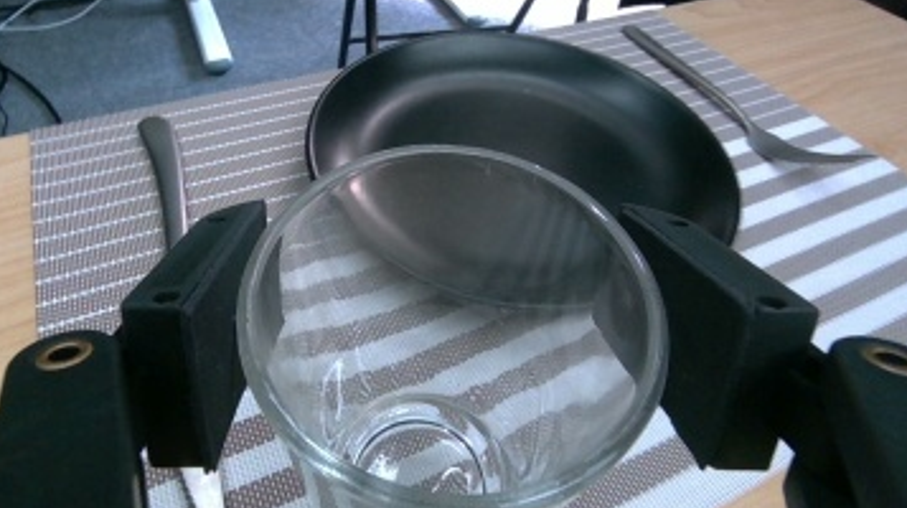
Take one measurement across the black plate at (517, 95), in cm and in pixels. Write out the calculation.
Physical size: about 20.5 cm
Edges: (326, 91), (725, 155)
Size in pixels = sqrt((725 - 326)^2 + (155 - 91)^2) = 404 px
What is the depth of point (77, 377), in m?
0.06
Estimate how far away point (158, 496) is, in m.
0.18
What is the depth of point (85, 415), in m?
0.06
